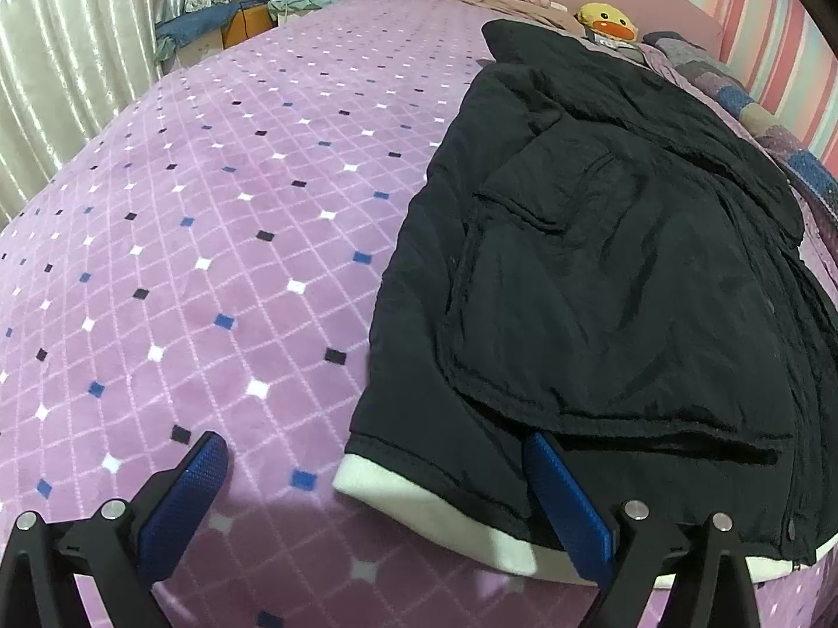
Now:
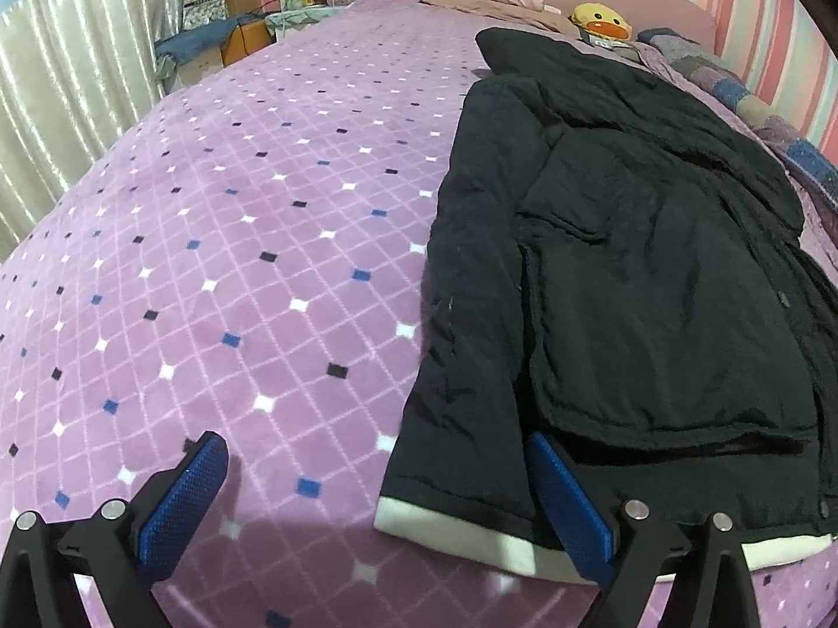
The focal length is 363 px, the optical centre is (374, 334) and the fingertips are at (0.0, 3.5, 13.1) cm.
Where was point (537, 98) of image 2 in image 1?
[529, 86]
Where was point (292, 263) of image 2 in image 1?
[289, 243]
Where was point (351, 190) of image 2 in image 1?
[353, 172]
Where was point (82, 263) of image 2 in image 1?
[72, 241]
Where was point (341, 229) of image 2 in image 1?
[341, 210]
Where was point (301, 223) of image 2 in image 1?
[300, 203]
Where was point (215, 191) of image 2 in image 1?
[212, 168]
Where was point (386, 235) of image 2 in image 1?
[388, 218]
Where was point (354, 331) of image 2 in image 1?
[353, 315]
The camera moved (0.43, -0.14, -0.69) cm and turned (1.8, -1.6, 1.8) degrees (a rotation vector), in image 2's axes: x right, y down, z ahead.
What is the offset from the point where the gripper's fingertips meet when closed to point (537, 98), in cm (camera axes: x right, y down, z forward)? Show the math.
Match in image 1: (529, 86)
Lens distortion: too large to triangulate
Depth by eye ≈ 20.8 cm
Right of the camera ≈ 12.3 cm
Down from the camera ≈ -17.7 cm
Offset = (right, down, depth) - fingertips = (12.3, -17.7, 20.8) - (0.0, 3.5, 13.1) = (12.3, -21.2, 7.7) cm
Is that point where the fingertips would close? no
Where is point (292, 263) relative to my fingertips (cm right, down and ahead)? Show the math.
Match in image 1: (289, 243)
Lens distortion: small
With the camera's turn undone = (289, 243) rotated by (-1.8, 1.6, -1.8) degrees = (298, 258)
Disparity in x = 298 - 292 = 6 px, too small to triangulate
Depth by eye ≈ 17.5 cm
Right of the camera ≈ -4.1 cm
Down from the camera ≈ -3.5 cm
Offset = (right, down, depth) - fingertips = (-4.1, -3.5, 17.5) - (0.0, 3.5, 13.1) = (-4.1, -7.0, 4.4) cm
Is that point where the fingertips would close? no
